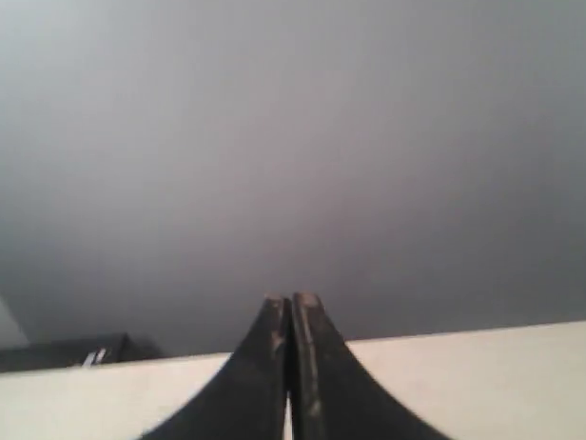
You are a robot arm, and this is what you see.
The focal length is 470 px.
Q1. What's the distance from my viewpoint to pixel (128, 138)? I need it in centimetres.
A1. 87.3cm.

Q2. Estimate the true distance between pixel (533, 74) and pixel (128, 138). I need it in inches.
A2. 28.4in.

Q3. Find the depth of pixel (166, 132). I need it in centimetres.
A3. 86.4cm.

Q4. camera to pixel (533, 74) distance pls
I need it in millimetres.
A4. 791mm.

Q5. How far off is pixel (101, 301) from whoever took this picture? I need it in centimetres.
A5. 109.1cm.

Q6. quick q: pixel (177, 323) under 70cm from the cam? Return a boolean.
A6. False

